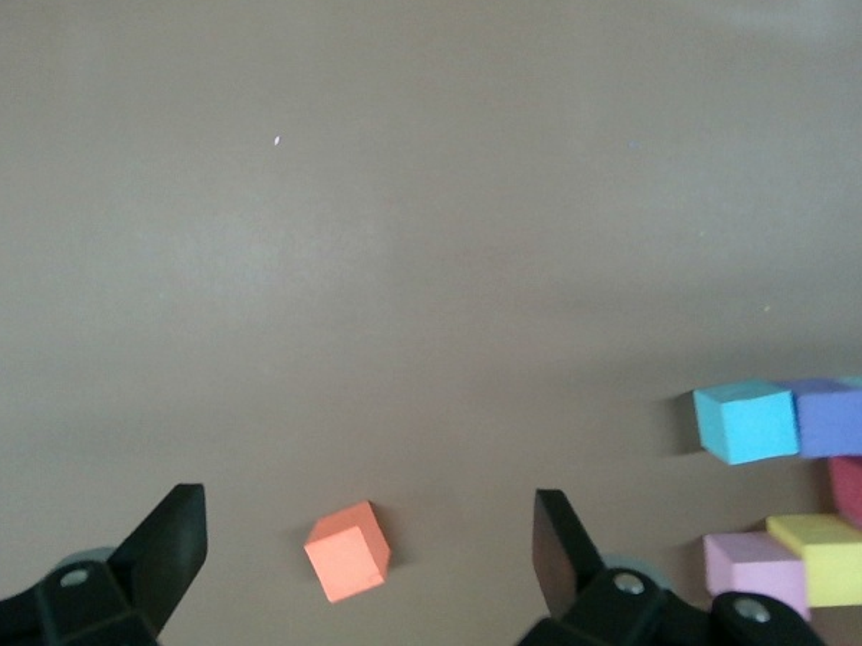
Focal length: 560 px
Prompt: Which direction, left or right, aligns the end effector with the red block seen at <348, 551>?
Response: Left

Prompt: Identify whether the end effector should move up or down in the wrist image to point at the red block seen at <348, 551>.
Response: Down

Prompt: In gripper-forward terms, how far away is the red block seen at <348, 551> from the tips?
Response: 0.358 meters

